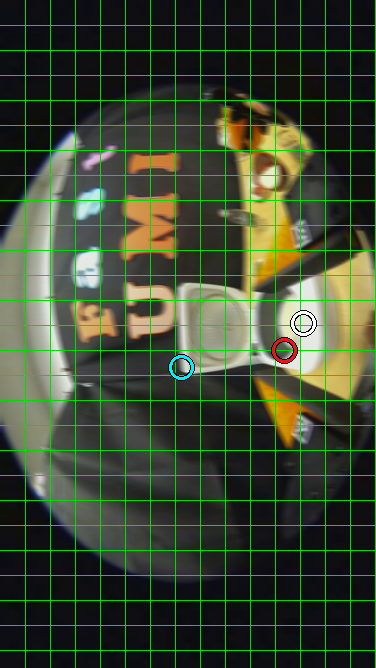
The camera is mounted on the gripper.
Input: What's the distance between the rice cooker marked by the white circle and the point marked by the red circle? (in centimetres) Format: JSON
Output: {"value_cm": 19.1}
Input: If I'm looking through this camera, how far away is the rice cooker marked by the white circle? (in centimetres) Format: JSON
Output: {"value_cm": 24.6}
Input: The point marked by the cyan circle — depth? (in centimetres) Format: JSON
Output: {"value_cm": 109.0}
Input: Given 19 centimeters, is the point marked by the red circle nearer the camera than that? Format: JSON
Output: {"value": false}
